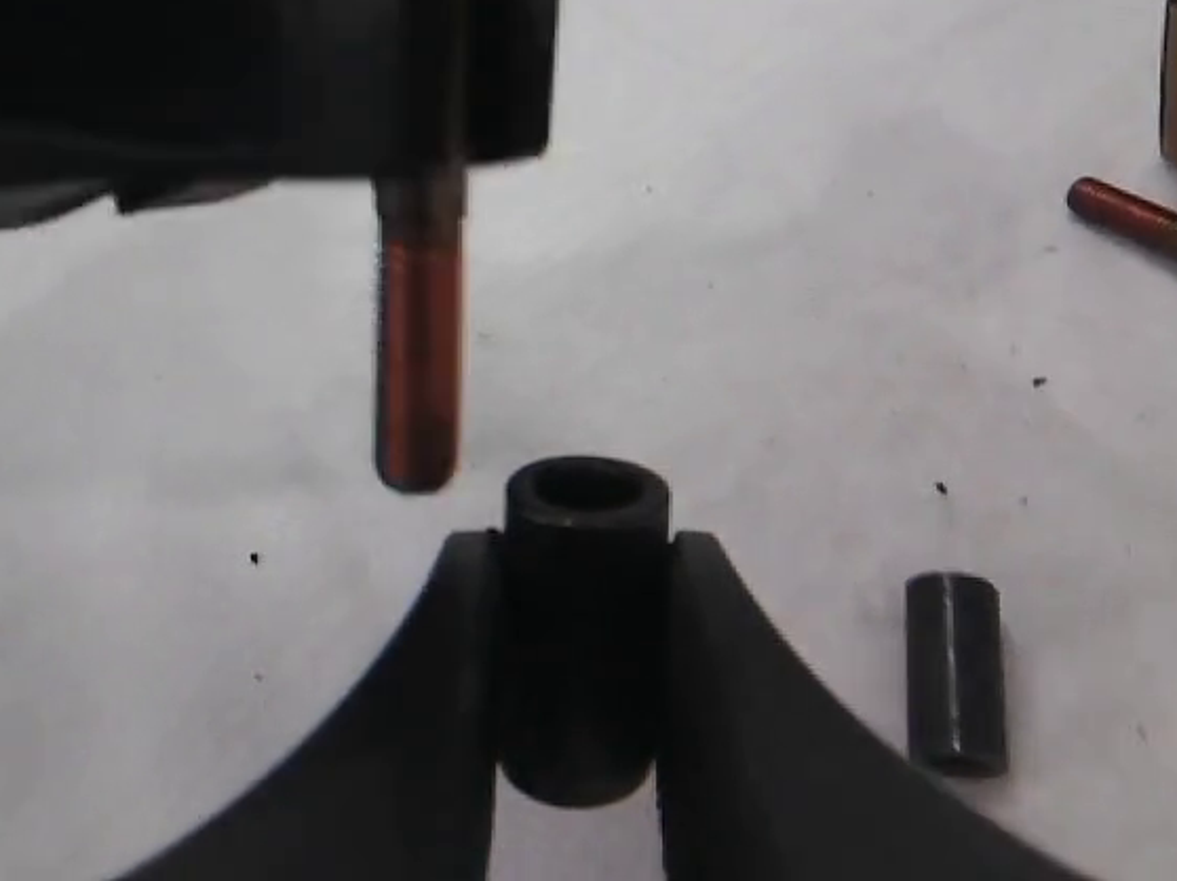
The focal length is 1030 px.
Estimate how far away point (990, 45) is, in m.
0.303
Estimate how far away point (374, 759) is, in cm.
7.2
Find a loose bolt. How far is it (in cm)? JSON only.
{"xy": [1161, 228], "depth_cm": 24.3}
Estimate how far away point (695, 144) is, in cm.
32.3
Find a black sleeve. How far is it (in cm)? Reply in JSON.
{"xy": [585, 639], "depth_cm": 10.3}
